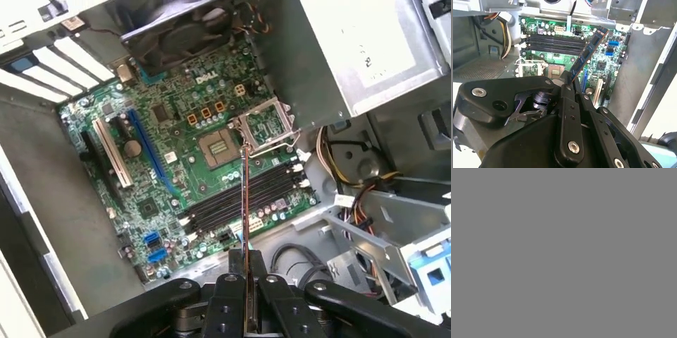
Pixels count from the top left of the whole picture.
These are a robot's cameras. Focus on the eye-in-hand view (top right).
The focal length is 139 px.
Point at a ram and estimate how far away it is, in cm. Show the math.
Pixel: (588, 52)
Edges: (571, 76), (604, 27)
Size in the image = sqrt((604 - 571)^2 + (76 - 27)^2) = 59 px
Real size ≈ 5.9 cm
Distance = focal length * real size / size in the image = 139 * 5.9 / 59 = 13.9 cm
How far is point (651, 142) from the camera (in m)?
0.495
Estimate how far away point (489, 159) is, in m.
0.050
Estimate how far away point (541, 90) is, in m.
0.103
